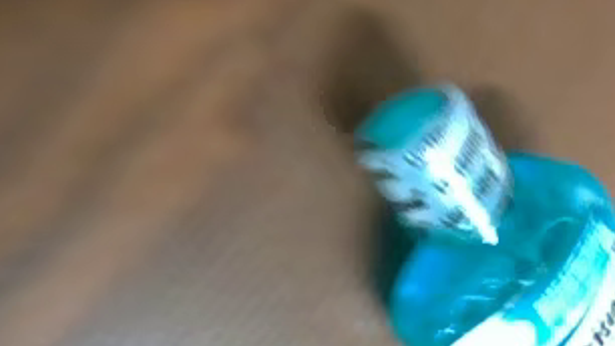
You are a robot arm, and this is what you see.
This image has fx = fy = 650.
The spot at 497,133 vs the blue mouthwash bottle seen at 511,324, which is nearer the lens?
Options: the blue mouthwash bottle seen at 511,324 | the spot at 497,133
the blue mouthwash bottle seen at 511,324
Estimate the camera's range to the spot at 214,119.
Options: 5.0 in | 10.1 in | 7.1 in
7.1 in
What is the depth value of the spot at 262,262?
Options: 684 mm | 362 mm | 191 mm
191 mm
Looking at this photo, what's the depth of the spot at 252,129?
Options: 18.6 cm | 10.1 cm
18.6 cm
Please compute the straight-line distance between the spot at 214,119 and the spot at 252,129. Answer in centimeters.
1.2 cm
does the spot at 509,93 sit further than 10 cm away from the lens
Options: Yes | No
Yes
